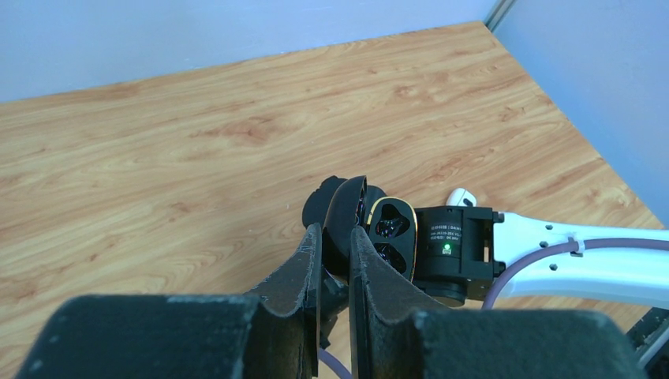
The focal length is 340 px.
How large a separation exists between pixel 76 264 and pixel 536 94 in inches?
36.07

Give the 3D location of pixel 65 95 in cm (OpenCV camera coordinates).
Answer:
(-40.6, -14.4, 49.9)

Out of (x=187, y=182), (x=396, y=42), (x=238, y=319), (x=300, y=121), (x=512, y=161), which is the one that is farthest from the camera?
(x=396, y=42)

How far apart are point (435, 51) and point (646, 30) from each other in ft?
1.281

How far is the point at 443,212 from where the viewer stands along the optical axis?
303mm

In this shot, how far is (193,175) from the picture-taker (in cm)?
49.0

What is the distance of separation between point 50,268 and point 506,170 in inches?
28.10

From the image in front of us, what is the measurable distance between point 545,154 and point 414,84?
306 mm

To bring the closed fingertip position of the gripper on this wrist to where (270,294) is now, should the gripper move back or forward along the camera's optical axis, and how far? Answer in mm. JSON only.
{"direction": "back", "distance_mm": 73}

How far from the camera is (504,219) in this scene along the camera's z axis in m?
0.287

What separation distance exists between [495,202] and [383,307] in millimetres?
596

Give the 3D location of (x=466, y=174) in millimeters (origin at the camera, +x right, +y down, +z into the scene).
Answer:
(228, -32, 617)

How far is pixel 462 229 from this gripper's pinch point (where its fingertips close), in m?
0.177

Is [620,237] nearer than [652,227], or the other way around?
[620,237]

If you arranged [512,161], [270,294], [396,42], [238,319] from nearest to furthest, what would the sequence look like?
[238,319]
[270,294]
[512,161]
[396,42]

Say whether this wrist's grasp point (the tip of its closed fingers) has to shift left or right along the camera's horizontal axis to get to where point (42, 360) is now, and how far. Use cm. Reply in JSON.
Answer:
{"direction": "left", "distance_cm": 2.6}

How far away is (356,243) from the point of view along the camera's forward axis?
0.120 metres

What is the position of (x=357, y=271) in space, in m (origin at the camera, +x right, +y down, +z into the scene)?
(0.005, 0.023, 0.100)

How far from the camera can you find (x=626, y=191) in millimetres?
705

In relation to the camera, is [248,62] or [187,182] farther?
[248,62]

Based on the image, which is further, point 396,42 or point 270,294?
point 396,42

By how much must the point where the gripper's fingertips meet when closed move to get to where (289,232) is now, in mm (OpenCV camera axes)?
(-71, 39, 336)

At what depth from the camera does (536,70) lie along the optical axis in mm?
840

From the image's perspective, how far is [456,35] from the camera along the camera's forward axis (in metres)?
0.816

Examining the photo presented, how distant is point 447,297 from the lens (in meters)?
0.281

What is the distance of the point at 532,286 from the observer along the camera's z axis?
270mm

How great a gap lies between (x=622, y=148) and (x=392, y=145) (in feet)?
1.769
